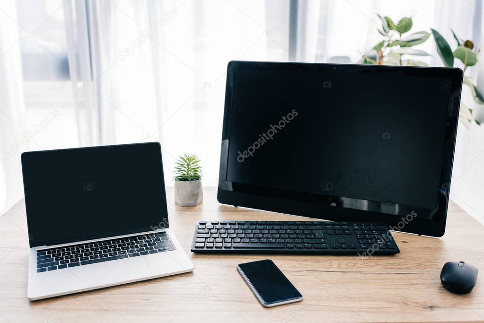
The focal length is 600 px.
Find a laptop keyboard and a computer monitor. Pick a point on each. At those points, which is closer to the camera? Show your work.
Laptop keyboard: pixel (102, 251), depth ≈ 122.4 cm
Computer monitor: pixel (341, 143), depth ≈ 136.8 cm
Compare the depths: 122.4 < 136.8
Closer to the camera: laptop keyboard
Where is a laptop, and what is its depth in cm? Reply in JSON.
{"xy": [97, 219], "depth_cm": 127.4}
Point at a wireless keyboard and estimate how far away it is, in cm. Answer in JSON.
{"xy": [293, 237], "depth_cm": 128.9}
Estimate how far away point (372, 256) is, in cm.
124.9
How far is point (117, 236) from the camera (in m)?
1.282
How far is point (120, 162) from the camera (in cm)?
129.9
